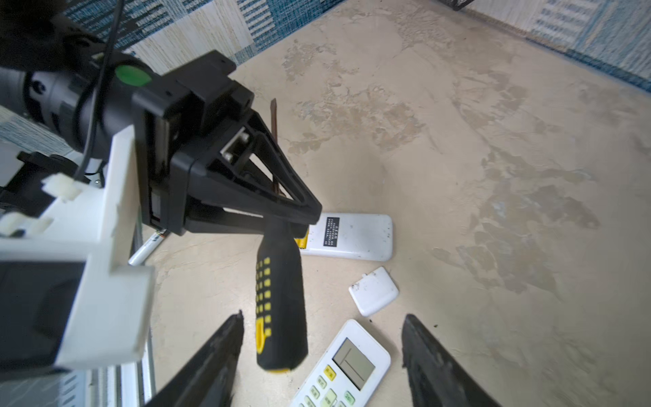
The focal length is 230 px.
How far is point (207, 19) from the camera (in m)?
0.536
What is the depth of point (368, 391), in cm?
21.6
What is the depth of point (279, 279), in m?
0.124
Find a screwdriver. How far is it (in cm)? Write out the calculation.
Location: (280, 299)
Edge pixels: (256, 294), (303, 292)
Size in pixels = sqrt((303 - 256)^2 + (294 - 292)^2) = 47 px
True size ≈ 2.6 cm
Depth = focal length * true size / size in pixels = 230 * 2.6 / 47 = 12.7 cm
